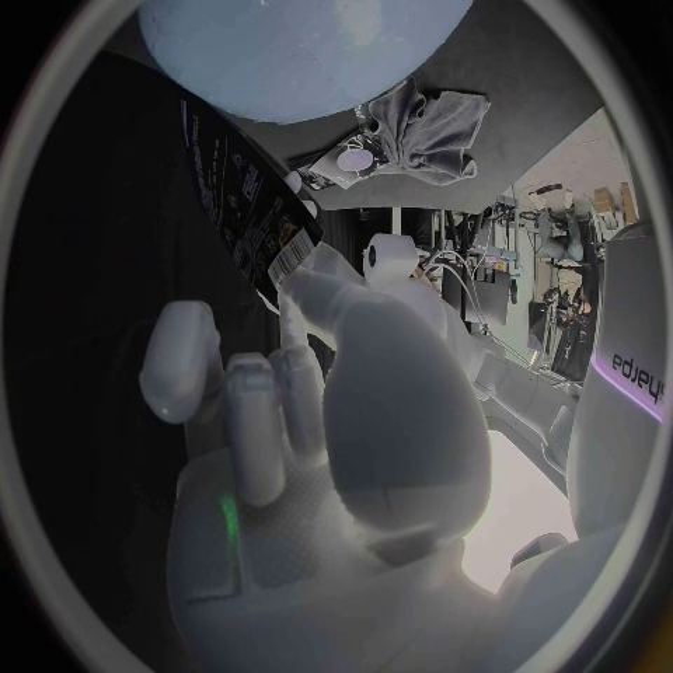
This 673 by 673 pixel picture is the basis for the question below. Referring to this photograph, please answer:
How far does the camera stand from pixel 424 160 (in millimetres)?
311

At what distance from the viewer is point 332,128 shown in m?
0.28

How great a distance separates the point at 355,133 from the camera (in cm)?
28.0

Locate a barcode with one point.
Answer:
[292, 254]
